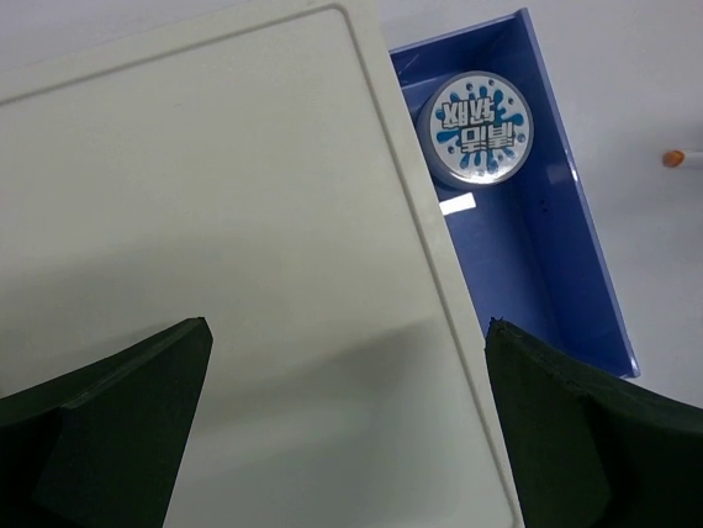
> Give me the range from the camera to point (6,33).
31.0 centimetres.
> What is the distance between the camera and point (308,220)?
17.5 centimetres.
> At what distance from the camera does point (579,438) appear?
8.4 centimetres.
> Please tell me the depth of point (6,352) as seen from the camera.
16.5 centimetres.
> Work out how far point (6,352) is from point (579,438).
17.7 centimetres.
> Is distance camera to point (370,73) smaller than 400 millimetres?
Yes.
